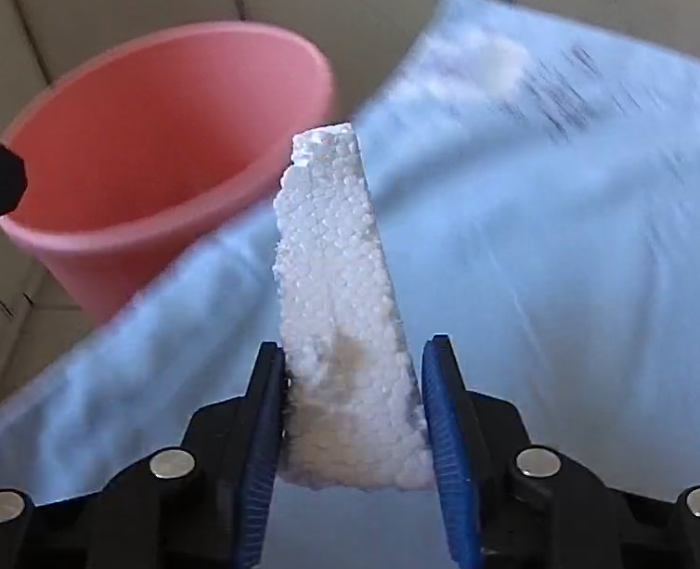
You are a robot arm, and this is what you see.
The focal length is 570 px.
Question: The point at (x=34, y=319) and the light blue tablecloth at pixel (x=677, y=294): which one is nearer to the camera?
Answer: the light blue tablecloth at pixel (x=677, y=294)

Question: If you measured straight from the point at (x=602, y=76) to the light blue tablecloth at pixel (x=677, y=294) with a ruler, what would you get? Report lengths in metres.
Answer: 0.148 m

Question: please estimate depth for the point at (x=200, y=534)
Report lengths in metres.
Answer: 0.072 m

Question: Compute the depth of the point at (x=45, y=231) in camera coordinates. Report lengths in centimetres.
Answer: 35.3 cm

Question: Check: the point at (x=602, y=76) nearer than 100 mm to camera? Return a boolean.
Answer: false

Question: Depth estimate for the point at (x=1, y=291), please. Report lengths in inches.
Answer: 30.5 in

